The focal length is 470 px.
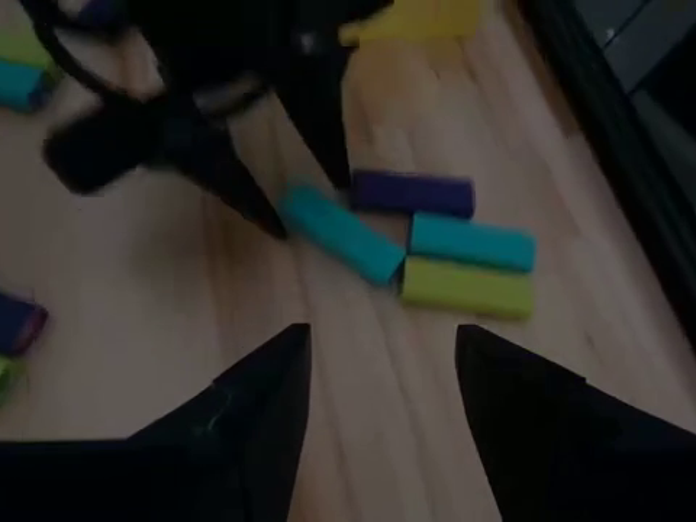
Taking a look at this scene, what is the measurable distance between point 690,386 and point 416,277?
177 millimetres

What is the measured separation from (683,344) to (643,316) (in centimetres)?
2.8

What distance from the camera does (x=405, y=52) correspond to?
349mm

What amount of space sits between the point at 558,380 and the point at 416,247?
19.8cm

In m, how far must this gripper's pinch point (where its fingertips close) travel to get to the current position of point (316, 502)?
0.153

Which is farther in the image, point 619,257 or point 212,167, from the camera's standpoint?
point 619,257

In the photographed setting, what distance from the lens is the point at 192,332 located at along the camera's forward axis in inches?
9.75

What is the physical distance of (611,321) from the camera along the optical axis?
288mm

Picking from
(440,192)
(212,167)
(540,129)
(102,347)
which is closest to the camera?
(212,167)

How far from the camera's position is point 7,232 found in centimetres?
25.4

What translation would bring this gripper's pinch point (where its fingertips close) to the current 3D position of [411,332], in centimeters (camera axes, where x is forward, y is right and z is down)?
(15.7, 2.7, 2.1)

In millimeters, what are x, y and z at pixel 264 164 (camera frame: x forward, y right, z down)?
(294, -52, -60)

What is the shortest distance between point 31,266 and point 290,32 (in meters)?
0.183

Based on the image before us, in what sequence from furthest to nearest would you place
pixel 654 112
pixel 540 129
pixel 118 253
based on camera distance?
pixel 654 112, pixel 540 129, pixel 118 253

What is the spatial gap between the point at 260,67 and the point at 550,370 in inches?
7.69

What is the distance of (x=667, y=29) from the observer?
147.1cm

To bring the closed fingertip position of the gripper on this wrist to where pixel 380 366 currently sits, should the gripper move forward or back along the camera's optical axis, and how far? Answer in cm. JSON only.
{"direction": "forward", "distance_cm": 14.6}

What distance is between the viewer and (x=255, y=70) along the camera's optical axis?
221mm

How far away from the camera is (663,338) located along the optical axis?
28.9 centimetres

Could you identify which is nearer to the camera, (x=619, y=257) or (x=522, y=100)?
(x=619, y=257)

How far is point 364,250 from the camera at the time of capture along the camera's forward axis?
266 millimetres

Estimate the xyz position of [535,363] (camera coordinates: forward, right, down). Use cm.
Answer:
(8.3, 3.3, 1.8)

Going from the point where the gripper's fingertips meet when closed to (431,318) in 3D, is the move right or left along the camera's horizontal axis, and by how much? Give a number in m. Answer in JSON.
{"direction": "right", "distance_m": 0.039}

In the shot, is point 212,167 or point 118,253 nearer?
point 212,167

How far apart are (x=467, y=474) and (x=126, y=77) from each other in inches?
12.40

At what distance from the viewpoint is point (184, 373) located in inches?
9.41

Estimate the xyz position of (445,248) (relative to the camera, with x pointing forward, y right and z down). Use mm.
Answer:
(274, 56, -7)
